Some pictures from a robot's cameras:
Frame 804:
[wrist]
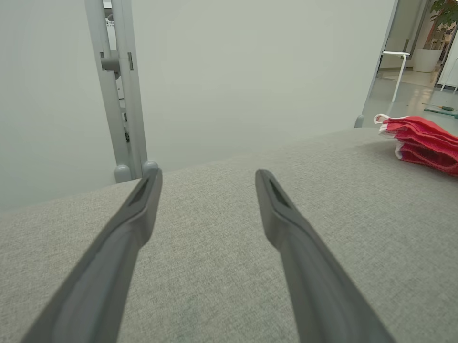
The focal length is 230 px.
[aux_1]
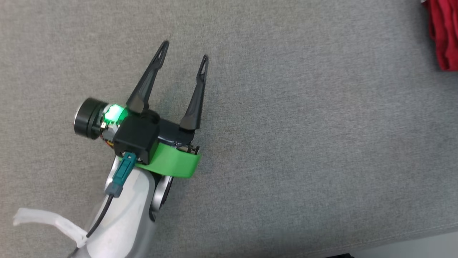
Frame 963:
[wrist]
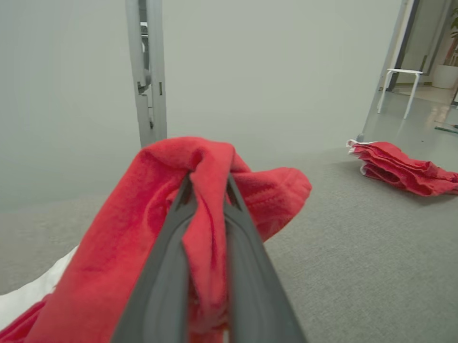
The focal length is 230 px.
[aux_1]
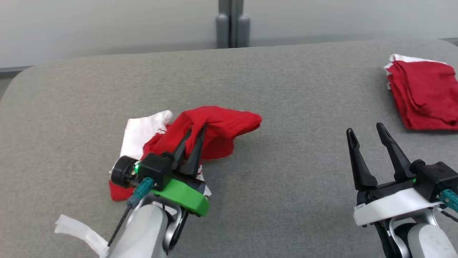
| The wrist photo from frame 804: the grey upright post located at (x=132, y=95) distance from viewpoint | 20in |
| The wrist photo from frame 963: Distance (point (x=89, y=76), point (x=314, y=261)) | 24in |
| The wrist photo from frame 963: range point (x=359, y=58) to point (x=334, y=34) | 7in |
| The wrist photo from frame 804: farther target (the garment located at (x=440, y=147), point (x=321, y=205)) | the garment located at (x=440, y=147) |
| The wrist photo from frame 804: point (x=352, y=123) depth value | 40in |
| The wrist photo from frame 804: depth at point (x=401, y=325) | 6in |
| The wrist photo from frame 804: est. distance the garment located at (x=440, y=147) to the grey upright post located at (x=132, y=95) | 21in |
